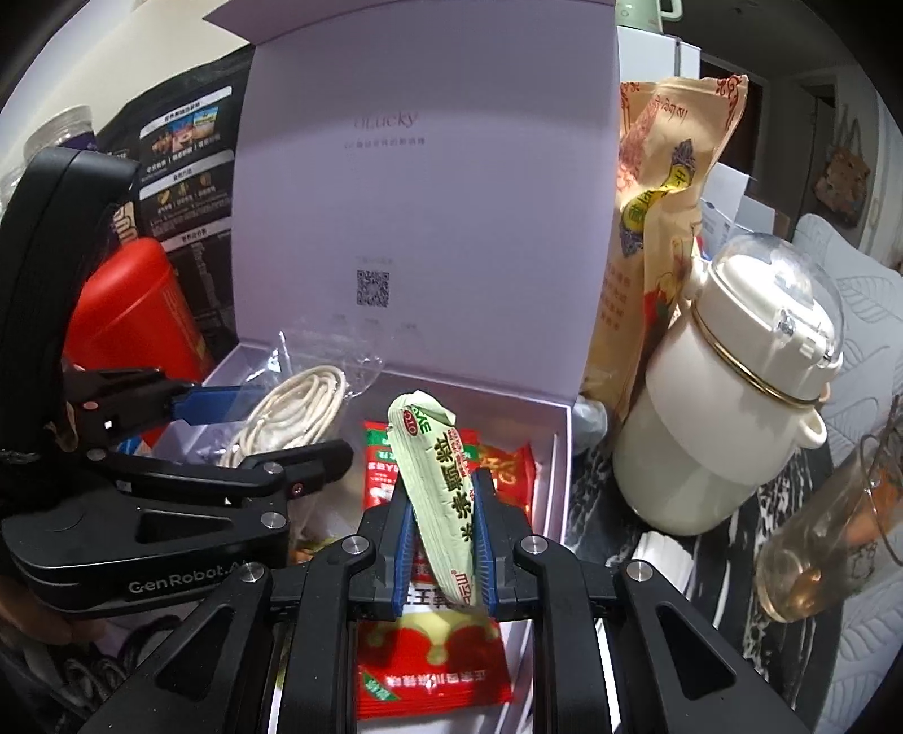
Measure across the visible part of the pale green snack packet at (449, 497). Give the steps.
Actual span: about 1.8 cm
Edges: (412, 507), (473, 491)
Apparent span = sqrt((473 - 412)^2 + (507 - 491)^2) = 63 px
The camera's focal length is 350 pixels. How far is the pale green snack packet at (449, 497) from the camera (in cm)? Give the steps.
Distance = focal length * actual span / apparent span = 350 * 1.8 / 63 = 10.0 cm
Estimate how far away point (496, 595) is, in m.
0.063
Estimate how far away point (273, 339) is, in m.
0.205
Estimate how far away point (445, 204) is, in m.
0.145
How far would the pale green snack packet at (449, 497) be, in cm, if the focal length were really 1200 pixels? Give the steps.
Distance = focal length * actual span / apparent span = 1200 * 1.8 / 63 = 34.3 cm
